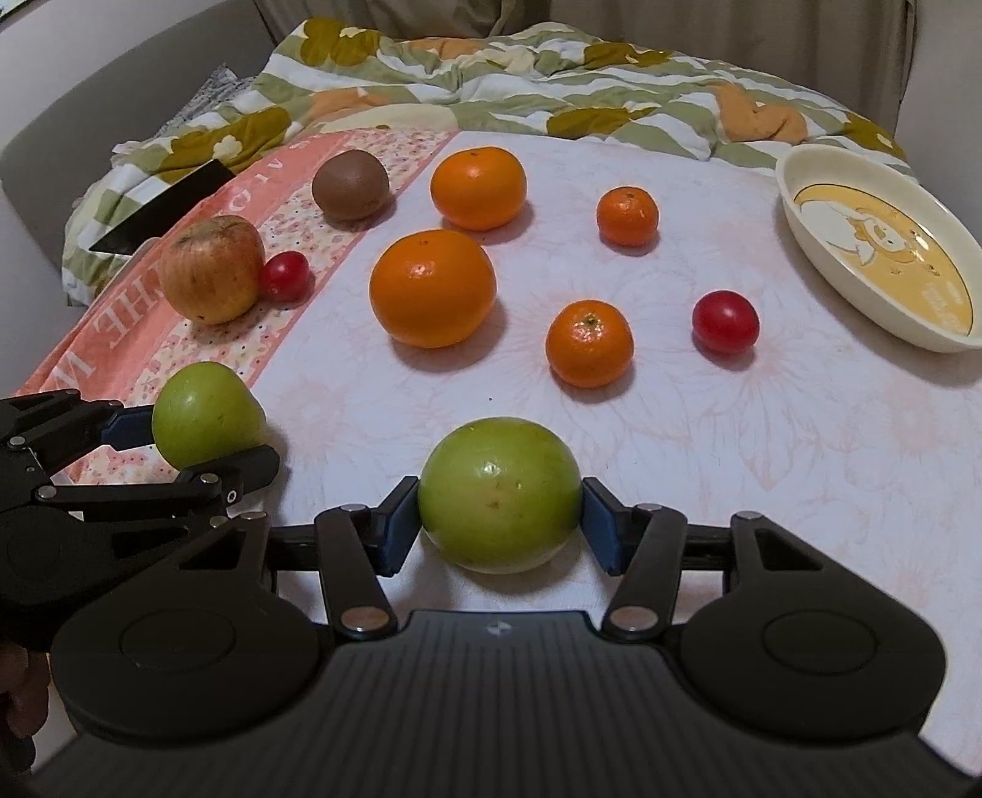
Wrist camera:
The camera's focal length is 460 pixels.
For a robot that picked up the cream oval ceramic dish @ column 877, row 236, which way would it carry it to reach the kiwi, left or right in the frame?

left

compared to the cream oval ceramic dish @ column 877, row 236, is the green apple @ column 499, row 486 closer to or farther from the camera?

closer

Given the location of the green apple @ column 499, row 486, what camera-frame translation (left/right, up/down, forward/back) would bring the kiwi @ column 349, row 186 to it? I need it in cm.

9.6 to the right / 15.4 down / 14.7 back

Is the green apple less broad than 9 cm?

Yes.

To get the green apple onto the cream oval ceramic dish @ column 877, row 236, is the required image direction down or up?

up

